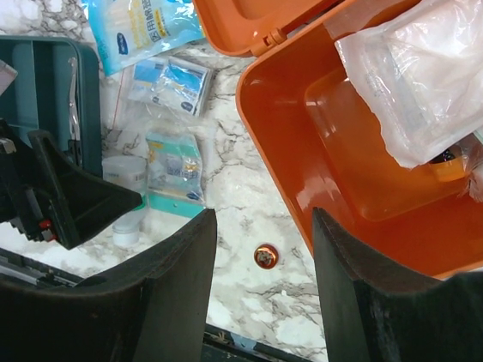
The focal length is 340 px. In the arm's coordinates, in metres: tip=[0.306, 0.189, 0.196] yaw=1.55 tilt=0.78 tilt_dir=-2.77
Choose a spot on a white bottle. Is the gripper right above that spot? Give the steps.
White bottle: at (124, 171)
Going straight down, the gripper lands at: (338, 161)
Offset right in the picture ≈ -0.255 m
Offset up in the picture ≈ -0.021 m
Picture right, in the arm's axes = (cos(yaw), sin(yaw)) = (cos(1.55), sin(1.55)) = (0.021, 1.000)
Picture up, in the arm's axes = (-sin(yaw), cos(yaw)) = (-1.000, 0.021)
Move = offset right × picture right + offset up × picture up = -0.255 × (0.021, 1.000) + (-0.021) × (-1.000, 0.021) = (0.016, -0.255) m
Target = tip + move = (0.306, 0.189) + (0.016, -0.255) = (0.322, -0.066) m
Distance to move = √(0.016² + (-0.255)²) = 0.256 m
Lined up (within 0.02 m)? 0.256 ≥ 0.02, so no
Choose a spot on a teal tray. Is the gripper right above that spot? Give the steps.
Teal tray: at (35, 101)
Going straight down, the gripper lands at: (338, 161)
Offset right in the picture ≈ -0.394 m
Offset up in the picture ≈ 0.066 m
Picture right, in the arm's axes = (cos(yaw), sin(yaw)) = (cos(1.55), sin(1.55)) = (0.021, 1.000)
Picture up, in the arm's axes = (-sin(yaw), cos(yaw)) = (-1.000, 0.021)
Move = offset right × picture right + offset up × picture up = -0.394 × (0.021, 1.000) + 0.066 × (-1.000, 0.021) = (-0.074, -0.393) m
Target = tip + move = (0.306, 0.189) + (-0.074, -0.393) = (0.232, -0.204) m
Distance to move = √((-0.074)² + (-0.393)²) = 0.400 m
Lined up (within 0.02 m)? 0.400 ≥ 0.02, so no
